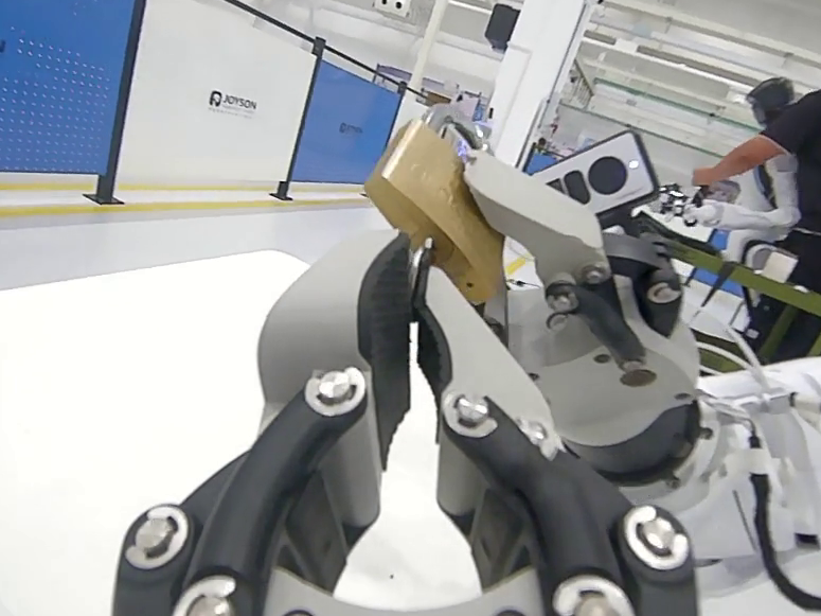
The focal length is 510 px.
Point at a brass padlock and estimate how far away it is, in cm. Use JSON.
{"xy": [417, 187], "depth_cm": 12.0}
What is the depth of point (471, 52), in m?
6.306
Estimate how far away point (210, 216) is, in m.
2.741
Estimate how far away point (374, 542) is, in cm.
34.6
